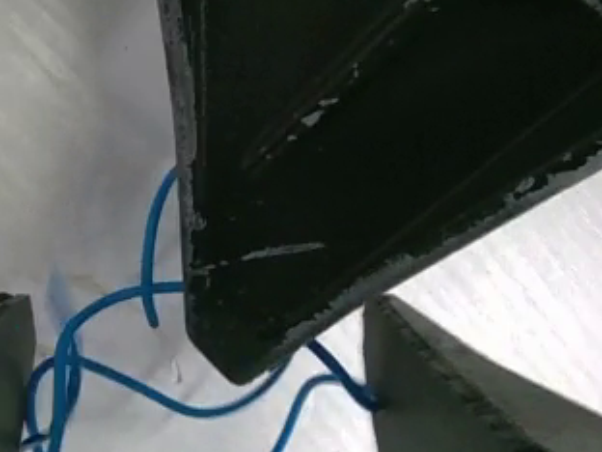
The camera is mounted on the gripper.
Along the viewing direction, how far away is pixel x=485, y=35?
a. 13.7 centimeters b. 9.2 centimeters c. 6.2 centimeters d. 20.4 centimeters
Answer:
b
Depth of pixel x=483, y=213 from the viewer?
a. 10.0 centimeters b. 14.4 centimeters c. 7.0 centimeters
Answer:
a
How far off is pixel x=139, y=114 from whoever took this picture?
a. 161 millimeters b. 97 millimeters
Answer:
a
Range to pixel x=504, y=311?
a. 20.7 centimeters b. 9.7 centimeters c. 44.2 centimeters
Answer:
a
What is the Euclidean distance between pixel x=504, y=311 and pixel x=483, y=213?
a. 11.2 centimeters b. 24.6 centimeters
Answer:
a
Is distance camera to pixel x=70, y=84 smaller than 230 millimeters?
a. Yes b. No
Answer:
a
